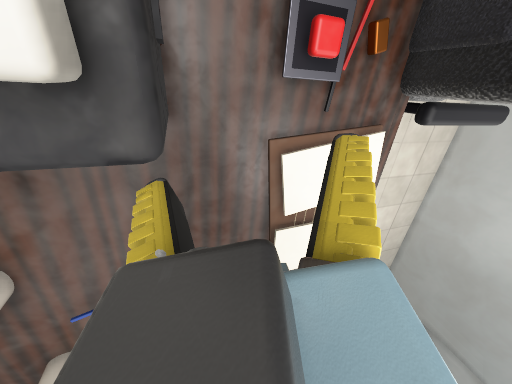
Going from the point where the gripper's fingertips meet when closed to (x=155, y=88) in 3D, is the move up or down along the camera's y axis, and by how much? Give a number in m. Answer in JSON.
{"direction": "up", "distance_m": 0.074}

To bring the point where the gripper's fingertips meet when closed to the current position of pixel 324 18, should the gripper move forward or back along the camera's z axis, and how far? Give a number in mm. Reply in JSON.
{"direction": "forward", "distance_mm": 184}

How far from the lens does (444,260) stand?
1.977 meters

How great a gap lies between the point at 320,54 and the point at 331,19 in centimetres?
4.7

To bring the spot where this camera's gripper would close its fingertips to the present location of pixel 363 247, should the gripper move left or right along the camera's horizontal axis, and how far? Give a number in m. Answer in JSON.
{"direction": "right", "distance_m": 0.037}

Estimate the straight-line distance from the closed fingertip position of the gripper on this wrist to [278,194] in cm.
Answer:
37.0

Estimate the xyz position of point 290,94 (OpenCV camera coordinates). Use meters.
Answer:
(0.069, -0.194, 0.420)

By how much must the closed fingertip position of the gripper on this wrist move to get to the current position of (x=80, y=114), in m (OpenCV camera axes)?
(-0.124, -0.045, 0.012)

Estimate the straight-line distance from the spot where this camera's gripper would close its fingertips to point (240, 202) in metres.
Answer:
0.360

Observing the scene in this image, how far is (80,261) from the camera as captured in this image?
0.437 meters

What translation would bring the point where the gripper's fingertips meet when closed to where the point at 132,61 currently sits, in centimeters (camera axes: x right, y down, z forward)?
(-8.5, -8.2, 1.0)

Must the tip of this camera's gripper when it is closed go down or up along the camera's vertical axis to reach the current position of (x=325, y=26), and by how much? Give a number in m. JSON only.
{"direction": "up", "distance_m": 0.248}

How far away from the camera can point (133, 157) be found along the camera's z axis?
0.593ft

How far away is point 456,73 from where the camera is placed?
0.391m

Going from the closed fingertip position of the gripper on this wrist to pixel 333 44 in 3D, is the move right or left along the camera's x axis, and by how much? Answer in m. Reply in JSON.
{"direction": "right", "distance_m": 0.131}

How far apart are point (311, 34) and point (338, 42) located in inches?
1.88

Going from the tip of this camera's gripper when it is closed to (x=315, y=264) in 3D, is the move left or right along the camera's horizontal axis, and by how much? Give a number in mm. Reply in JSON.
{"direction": "right", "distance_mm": 21}

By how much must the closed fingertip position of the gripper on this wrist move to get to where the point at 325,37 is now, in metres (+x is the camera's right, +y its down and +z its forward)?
(0.115, -0.236, 0.196)

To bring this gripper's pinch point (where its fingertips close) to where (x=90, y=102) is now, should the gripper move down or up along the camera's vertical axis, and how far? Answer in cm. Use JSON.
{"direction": "up", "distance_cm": 5.3}

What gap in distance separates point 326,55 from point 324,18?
5.0 cm
